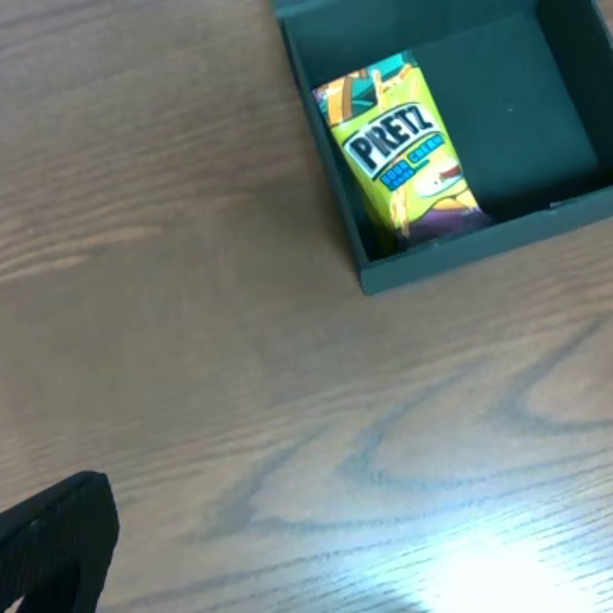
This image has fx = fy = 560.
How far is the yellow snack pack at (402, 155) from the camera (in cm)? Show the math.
Physical size ≈ 6.8 cm
Edges: (356, 176), (446, 136)
Apparent size = √((446 - 356)² + (176 - 136)²) = 98 px
Depth = focal length · physical size / apparent size = 560 · 6.8 / 98 = 38.9 cm
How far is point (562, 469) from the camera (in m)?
0.377
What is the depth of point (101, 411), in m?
0.400
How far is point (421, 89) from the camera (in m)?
0.393
